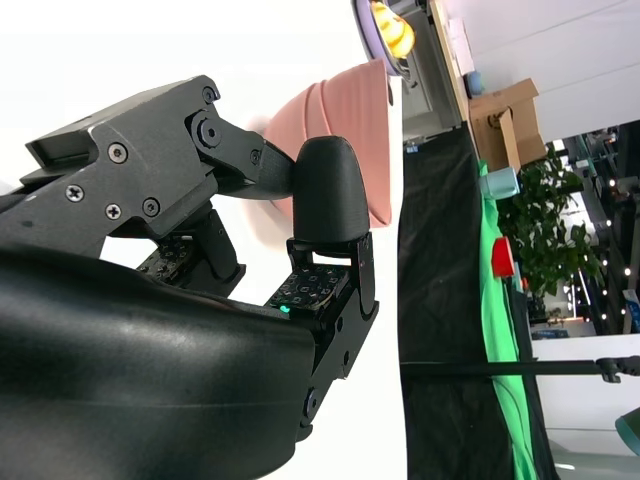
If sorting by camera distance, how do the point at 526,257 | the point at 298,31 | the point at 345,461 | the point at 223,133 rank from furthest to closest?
the point at 526,257 > the point at 298,31 > the point at 345,461 > the point at 223,133

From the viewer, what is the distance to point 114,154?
2.61 inches

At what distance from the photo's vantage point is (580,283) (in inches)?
144.92

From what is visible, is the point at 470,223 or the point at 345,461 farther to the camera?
the point at 470,223

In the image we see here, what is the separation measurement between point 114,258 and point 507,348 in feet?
2.641

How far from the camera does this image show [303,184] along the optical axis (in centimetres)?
12.6

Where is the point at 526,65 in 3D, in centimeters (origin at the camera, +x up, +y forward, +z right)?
(87.4, 192.7, 100.6)

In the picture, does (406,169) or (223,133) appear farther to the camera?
(406,169)

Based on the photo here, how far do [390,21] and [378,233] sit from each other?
35.9cm

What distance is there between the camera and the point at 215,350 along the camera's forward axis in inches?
2.56

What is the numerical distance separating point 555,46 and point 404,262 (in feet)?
5.392

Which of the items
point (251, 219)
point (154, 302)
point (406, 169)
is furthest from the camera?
point (406, 169)

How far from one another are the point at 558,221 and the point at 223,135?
3.752m

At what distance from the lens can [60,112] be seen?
0.162 metres

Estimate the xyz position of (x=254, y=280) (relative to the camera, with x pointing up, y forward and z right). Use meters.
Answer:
(-0.026, 0.268, -0.046)

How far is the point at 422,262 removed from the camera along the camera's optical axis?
89.4 centimetres

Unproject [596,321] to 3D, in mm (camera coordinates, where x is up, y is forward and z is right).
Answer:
(-808, 3987, 2798)

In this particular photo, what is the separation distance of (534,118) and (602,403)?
50.31 inches

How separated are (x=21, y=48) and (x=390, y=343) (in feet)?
1.538

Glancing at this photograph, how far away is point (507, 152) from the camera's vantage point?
6.086 ft

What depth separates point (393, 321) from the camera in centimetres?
54.5

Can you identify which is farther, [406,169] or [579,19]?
[579,19]

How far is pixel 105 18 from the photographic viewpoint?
192mm
